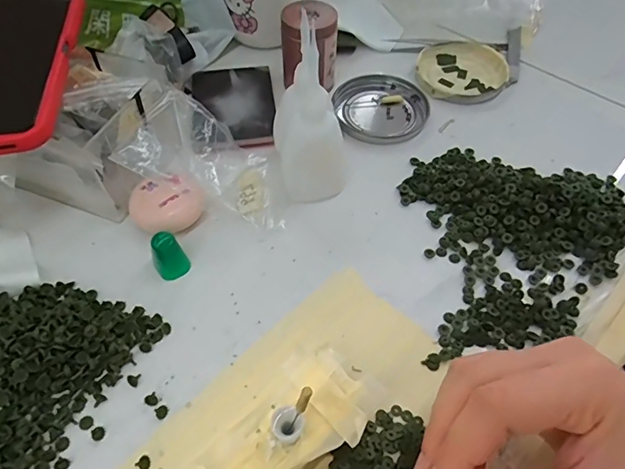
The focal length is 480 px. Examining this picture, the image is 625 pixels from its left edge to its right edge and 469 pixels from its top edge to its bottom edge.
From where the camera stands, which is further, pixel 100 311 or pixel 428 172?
pixel 428 172

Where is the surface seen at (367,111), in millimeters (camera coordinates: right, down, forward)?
(47, -103, 406)

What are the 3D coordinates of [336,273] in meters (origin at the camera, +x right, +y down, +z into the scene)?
(0.015, 0.025, 0.311)

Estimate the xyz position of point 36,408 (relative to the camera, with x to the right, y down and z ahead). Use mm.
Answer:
(-146, 92, 254)

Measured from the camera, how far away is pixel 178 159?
327 mm

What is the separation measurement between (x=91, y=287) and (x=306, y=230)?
14.2 centimetres

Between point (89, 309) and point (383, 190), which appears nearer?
point (89, 309)

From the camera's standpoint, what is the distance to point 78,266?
311 mm

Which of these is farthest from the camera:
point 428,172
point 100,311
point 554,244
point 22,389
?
point 428,172

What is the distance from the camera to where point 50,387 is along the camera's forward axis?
0.853ft

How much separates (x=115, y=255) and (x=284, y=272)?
113mm

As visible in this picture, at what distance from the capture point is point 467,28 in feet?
1.579

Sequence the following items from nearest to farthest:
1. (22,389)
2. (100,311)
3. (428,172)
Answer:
1. (22,389)
2. (100,311)
3. (428,172)

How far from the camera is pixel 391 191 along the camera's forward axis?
35.3cm

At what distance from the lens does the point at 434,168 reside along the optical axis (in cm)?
36.5

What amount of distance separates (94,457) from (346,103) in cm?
31.2

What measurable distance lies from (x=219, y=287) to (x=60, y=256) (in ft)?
0.353

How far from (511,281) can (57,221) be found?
0.308 metres

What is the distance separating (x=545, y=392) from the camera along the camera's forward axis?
7.26 inches

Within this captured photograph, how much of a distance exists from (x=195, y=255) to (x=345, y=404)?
14.7 centimetres

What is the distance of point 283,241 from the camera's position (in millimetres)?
325

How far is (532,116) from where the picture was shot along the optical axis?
43.3 centimetres

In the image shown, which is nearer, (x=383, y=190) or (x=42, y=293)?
(x=42, y=293)
